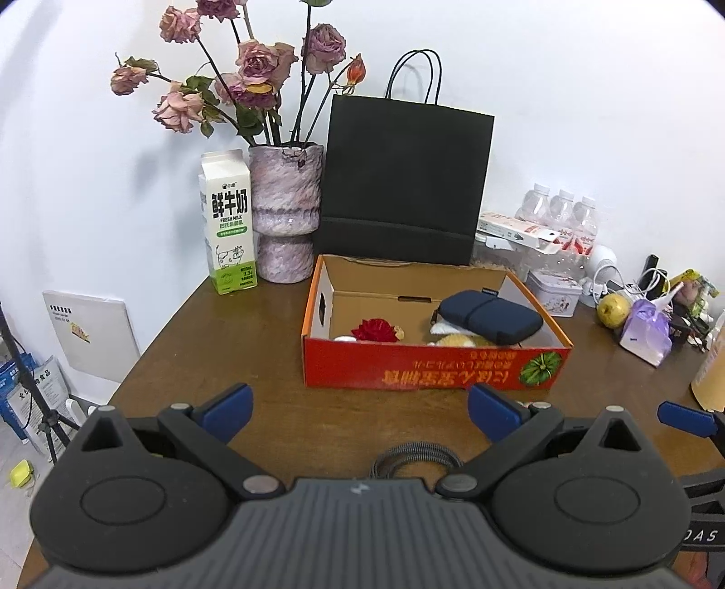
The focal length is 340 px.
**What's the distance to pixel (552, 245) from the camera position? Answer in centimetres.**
Estimated at 48.7 cm.

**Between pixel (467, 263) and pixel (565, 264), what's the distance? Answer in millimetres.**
Around 252 mm.

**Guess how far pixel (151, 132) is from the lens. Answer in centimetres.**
It's roughly 55.2 cm from the lens.

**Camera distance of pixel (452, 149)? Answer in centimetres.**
That's 46.1 cm.

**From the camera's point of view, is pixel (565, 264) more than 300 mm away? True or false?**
True

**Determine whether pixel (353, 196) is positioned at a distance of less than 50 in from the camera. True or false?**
True

